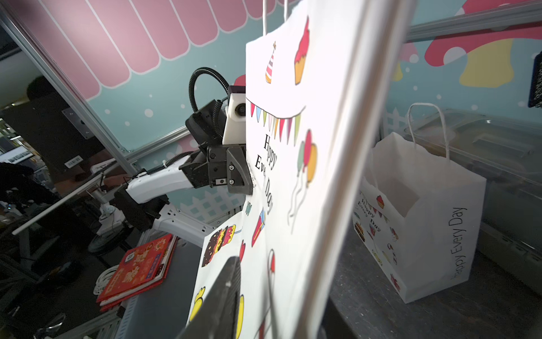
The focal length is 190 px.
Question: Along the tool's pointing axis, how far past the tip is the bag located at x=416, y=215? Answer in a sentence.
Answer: The remaining forward travel before the fingers are even with the bag located at x=416, y=215 is 18 cm.

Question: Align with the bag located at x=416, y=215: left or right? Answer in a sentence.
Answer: To bring the tool in line with the bag located at x=416, y=215, nudge it right.

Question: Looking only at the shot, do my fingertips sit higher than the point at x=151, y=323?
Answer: Yes.

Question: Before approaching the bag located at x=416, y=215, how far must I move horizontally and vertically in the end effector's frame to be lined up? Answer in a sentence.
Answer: The in-plane displacement from the gripper axis to the bag located at x=416, y=215 amounts to 25 cm to the right and 12 cm down.

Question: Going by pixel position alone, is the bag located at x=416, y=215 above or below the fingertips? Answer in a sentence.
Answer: In the frame, the bag located at x=416, y=215 is above the fingertips.

